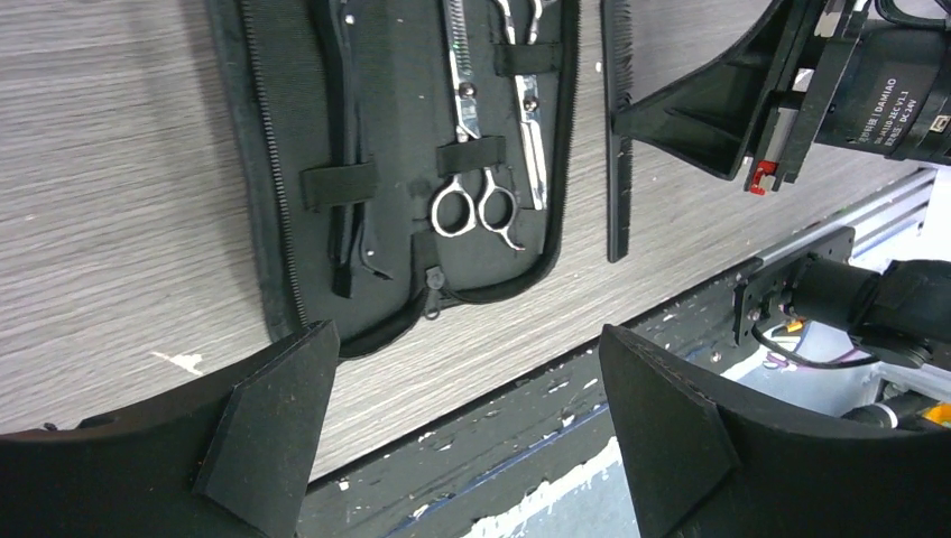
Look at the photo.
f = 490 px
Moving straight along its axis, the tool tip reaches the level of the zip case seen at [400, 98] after 13.2cm.
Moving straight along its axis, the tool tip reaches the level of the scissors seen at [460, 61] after 15.4cm.
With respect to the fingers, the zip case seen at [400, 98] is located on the left.
